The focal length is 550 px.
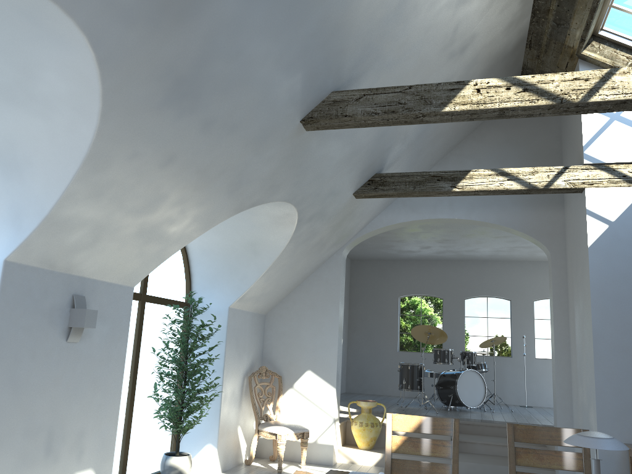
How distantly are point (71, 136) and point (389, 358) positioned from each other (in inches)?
388

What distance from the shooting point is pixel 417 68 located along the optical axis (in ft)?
15.8

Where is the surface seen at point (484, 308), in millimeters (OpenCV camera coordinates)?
(3581, 1531, 11655)

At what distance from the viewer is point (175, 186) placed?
3.81 meters

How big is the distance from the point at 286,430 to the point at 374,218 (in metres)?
2.88

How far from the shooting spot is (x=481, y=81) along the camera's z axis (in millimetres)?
3886

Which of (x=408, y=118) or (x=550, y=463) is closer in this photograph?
(x=550, y=463)

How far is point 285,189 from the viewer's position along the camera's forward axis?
4.94 metres

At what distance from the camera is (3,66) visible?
2737 mm

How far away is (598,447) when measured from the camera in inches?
87.5

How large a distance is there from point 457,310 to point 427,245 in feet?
6.67

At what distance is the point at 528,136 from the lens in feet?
22.7

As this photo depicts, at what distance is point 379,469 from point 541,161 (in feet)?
14.1

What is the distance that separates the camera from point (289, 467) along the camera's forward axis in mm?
6513

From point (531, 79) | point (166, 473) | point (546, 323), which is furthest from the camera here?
point (546, 323)

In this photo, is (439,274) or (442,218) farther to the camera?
(439,274)

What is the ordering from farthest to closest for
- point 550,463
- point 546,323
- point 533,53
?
point 546,323
point 533,53
point 550,463

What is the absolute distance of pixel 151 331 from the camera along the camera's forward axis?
569cm

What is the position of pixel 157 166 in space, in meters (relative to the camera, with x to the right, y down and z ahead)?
(-1.02, -0.45, 3.52)

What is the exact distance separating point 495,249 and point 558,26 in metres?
5.65

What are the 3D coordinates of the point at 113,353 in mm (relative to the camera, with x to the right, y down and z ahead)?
(-1573, 903, 4246)

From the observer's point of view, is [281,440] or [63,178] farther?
[281,440]

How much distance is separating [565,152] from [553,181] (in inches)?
49.0
